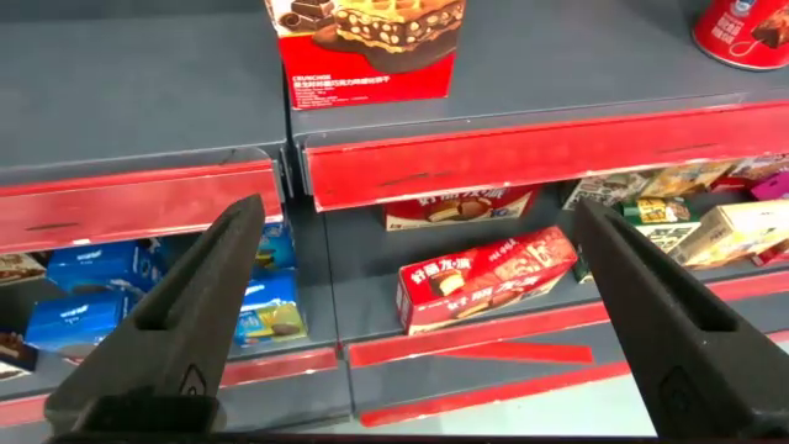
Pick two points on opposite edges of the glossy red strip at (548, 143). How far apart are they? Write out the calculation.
True size ≈ 3.4 cm
Endpoints: (546, 124), (552, 180)
Size in the image = √((552 - 546)² + (180 - 124)²) = 56 px
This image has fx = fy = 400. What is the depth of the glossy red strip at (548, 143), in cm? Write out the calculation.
Depth = focal length × true size / size in the image = 400 × 3.4 / 56 = 24.3 cm
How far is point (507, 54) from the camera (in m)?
0.260
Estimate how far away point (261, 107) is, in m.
0.235
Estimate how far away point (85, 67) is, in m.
0.254
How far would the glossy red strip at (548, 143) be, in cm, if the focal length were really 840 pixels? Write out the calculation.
Depth = focal length × true size / size in the image = 840 × 3.4 / 56 = 51.0 cm
